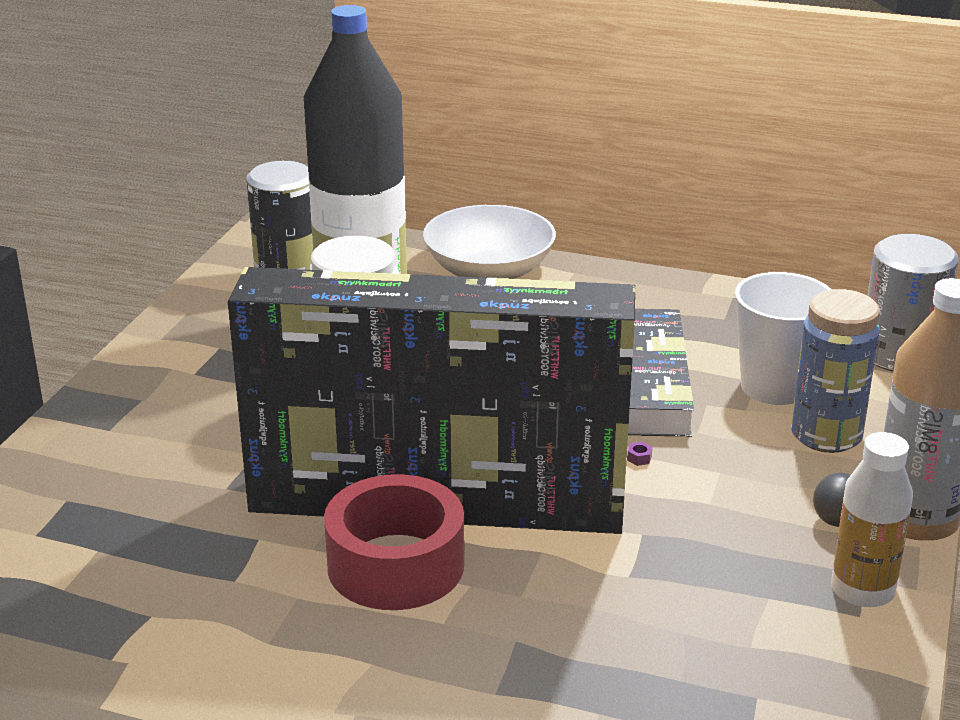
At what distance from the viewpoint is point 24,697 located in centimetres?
104.9

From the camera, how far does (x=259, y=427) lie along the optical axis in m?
1.184

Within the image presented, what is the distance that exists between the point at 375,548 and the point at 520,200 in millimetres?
887

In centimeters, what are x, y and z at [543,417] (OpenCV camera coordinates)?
(4.8, 4.3, 115.4)

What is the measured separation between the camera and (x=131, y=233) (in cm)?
355.1

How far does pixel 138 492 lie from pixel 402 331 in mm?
286

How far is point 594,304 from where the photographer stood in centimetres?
112.3

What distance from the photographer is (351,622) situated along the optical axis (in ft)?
3.658

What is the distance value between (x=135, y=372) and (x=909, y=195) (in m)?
0.903

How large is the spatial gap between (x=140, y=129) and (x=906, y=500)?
10.856ft

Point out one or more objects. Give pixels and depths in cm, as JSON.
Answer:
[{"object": "bottle", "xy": [873, 524], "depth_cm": 109.1}, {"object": "jar", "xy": [835, 370], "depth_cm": 125.2}]

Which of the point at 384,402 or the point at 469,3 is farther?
the point at 469,3

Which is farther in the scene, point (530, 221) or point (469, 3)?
point (469, 3)

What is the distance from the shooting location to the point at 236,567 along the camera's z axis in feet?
3.836

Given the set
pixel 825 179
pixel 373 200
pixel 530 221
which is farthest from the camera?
pixel 825 179

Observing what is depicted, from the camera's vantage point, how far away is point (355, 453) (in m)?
1.188

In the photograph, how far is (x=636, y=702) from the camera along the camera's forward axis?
3.425 feet

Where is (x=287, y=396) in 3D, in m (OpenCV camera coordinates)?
(-0.147, 0.028, 1.167)
